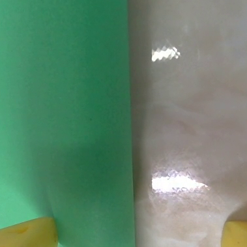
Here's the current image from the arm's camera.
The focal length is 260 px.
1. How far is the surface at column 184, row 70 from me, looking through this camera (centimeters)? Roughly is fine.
7 cm.
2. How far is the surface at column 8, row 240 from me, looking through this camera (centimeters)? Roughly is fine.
7 cm.
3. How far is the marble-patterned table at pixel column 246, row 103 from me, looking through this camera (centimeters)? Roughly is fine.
7 cm.
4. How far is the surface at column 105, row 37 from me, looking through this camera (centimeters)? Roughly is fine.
7 cm.
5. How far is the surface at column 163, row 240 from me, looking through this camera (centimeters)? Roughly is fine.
10 cm.
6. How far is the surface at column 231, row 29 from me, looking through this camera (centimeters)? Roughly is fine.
6 cm.
